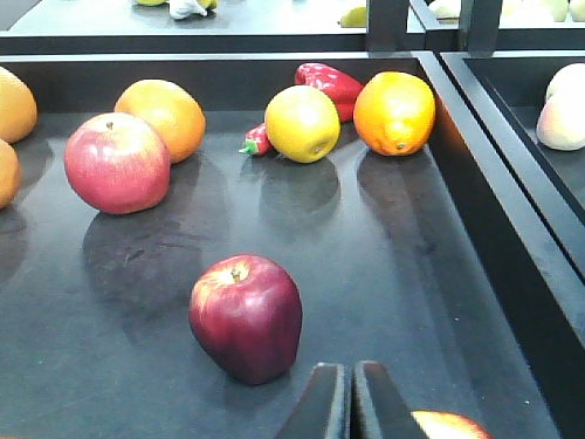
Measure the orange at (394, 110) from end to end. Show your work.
Actual size ≈ 9.3 cm
Opposite edges: (394, 71), (394, 155)
Size in the image = 155 - 71 = 84 px
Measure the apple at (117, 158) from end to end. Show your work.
Actual size ≈ 9.6 cm
Opposite edges: (117, 112), (117, 213)
Size in the image = 213 - 112 = 101 px
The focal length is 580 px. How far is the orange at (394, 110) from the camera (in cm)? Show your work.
Depth = focal length × actual size / size in the image = 580 × 9.3 / 84 = 64.2 cm
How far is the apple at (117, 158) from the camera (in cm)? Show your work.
Depth = focal length × actual size / size in the image = 580 × 9.6 / 101 = 55.1 cm
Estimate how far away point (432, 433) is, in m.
0.289
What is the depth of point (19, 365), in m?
0.418
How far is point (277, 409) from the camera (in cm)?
38.9
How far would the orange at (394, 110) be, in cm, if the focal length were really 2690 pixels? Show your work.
Depth = focal length × actual size / size in the image = 2690 × 9.3 / 84 = 297.8 cm
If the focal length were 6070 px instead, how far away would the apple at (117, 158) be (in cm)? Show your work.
Depth = focal length × actual size / size in the image = 6070 × 9.6 / 101 = 577.0 cm
